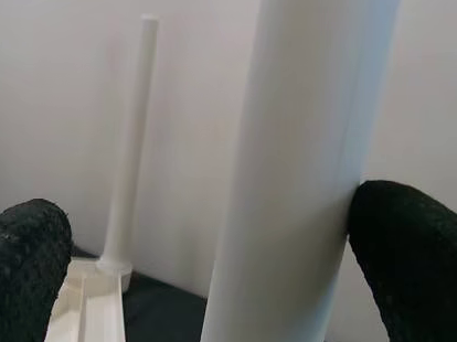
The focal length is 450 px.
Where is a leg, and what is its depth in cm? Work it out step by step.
Location: (308, 160)
Edges: (236, 160), (358, 182)
Span in the image = √((358 − 236)² + (182 − 160)²) = 124 px
Actual span ≈ 2.6 cm
Distance from the camera = focal length × actual span / span in the image = 450 × 2.6 / 124 = 9.4 cm
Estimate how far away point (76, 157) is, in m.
0.79
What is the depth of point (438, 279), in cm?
7.2
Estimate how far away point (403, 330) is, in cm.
8.0
